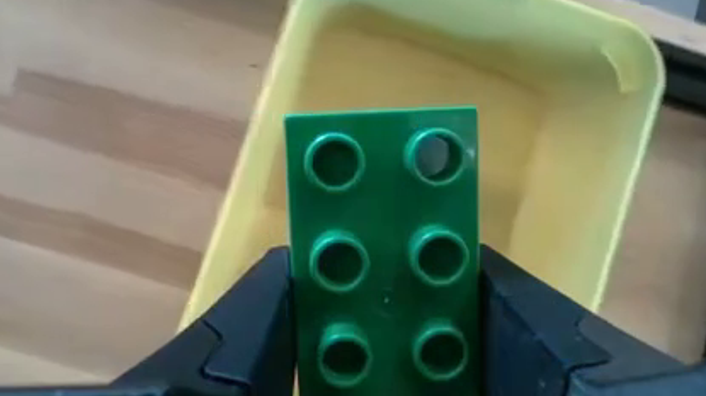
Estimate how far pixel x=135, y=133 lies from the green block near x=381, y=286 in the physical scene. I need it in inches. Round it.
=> 7
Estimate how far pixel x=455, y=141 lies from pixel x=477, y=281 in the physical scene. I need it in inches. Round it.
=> 1
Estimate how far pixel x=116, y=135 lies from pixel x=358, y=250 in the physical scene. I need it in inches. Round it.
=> 7
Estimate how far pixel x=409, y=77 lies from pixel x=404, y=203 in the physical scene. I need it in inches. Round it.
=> 7
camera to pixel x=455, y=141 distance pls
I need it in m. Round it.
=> 0.09
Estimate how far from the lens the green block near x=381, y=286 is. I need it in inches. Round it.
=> 3
